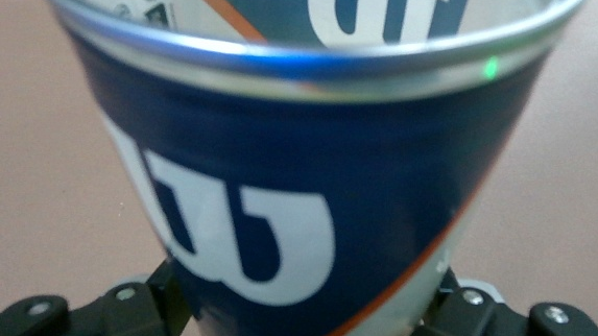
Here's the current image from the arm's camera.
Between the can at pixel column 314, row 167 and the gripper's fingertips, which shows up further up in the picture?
The can at pixel column 314, row 167.
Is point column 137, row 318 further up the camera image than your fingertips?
No.
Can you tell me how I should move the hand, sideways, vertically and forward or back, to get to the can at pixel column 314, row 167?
Right 7 millimeters; up 61 millimeters; back 92 millimeters.
